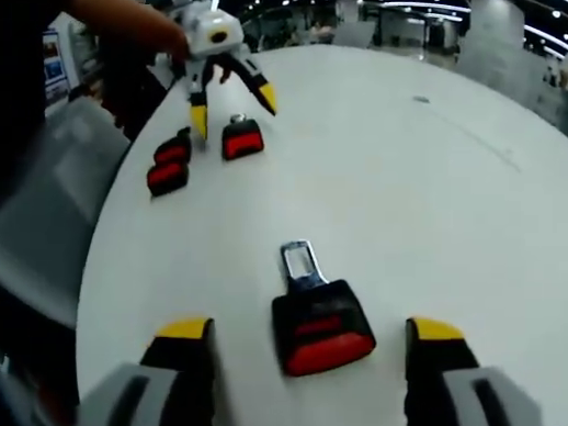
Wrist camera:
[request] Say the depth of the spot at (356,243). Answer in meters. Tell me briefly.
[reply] It's roughly 0.166 m from the lens.
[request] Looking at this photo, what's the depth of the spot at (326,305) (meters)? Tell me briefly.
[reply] About 0.108 m.
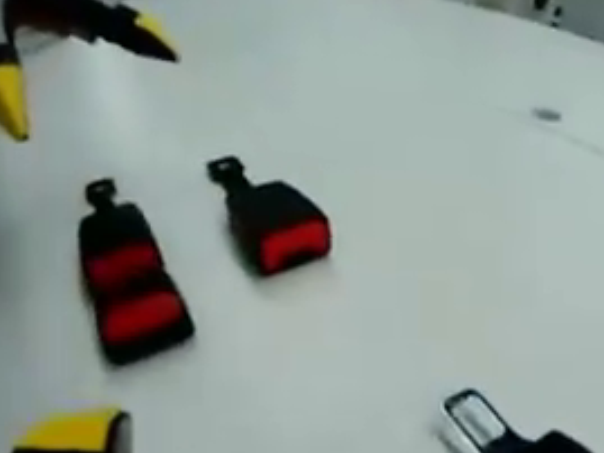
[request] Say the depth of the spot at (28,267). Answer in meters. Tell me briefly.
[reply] It's roughly 0.299 m from the lens.
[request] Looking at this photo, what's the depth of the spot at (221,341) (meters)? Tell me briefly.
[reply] About 0.245 m.
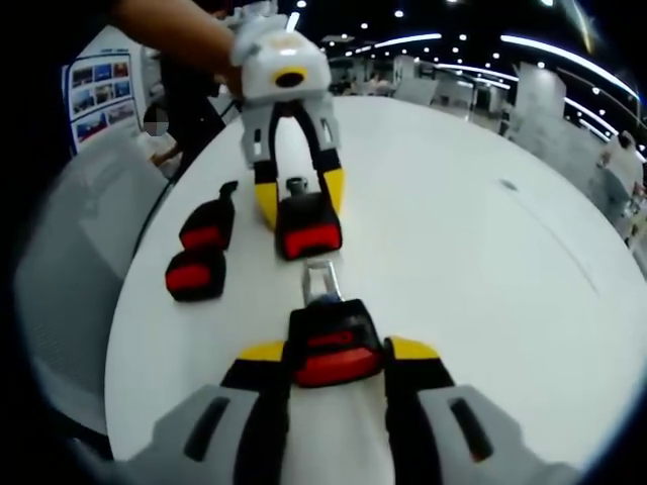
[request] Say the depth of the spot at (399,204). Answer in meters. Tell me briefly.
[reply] It's roughly 0.230 m from the lens.
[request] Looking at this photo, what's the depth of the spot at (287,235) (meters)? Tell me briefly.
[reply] About 0.156 m.
